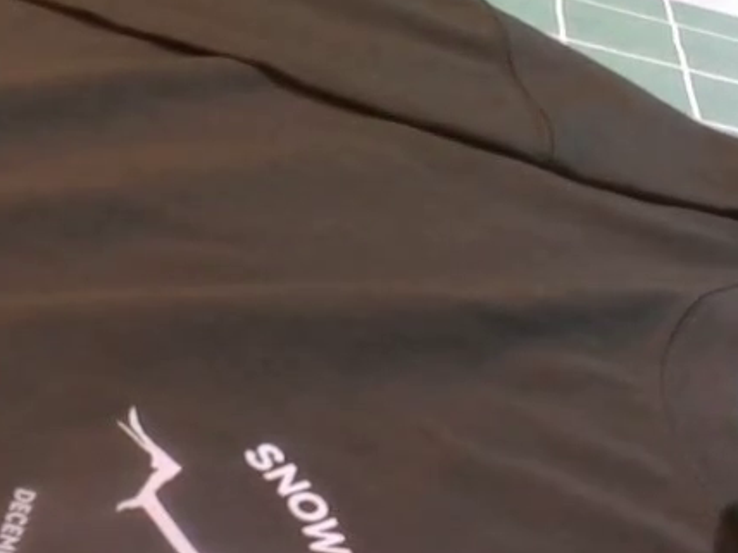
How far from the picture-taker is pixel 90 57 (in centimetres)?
48.8

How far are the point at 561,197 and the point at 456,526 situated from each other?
0.517ft

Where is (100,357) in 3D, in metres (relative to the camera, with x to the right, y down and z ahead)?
(-0.065, 0.020, 0.380)

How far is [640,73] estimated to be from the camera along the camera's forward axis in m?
0.585

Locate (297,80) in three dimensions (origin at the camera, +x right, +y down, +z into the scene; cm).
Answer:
(-2.3, -6.4, 50.8)

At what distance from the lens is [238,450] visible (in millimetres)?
367

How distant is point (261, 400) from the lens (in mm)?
382

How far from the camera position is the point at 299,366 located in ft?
1.299

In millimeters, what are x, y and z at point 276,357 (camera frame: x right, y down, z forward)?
(-23, 20, 396)

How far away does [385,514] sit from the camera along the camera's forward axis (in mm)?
362

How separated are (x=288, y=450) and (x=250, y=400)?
0.018m

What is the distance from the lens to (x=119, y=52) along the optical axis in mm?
497

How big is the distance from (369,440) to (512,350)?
6.1 cm

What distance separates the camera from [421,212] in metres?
0.465

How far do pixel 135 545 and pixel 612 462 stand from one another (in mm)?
127

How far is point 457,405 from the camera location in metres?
0.399

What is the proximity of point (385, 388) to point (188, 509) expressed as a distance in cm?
7.0
